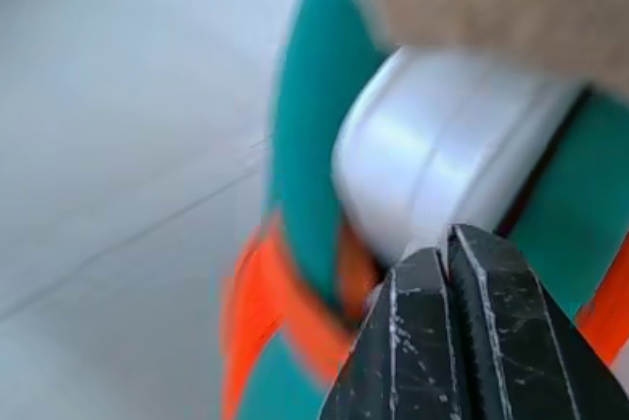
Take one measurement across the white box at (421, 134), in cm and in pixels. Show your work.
Actual size ~ 3.1 cm
Endpoints: (359, 96), (517, 194)
Size in pixels = sqrt((517 - 359)**2 + (194 - 96)**2) = 186 px
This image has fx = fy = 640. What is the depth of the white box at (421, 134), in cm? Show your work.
Depth = focal length * actual size / size in pixels = 640 * 3.1 / 186 = 10.7 cm
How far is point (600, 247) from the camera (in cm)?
11.3
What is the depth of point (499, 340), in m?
0.066
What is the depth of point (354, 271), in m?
0.121
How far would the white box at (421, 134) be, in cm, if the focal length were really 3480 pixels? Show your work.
Depth = focal length * actual size / size in pixels = 3480 * 3.1 / 186 = 58.0 cm
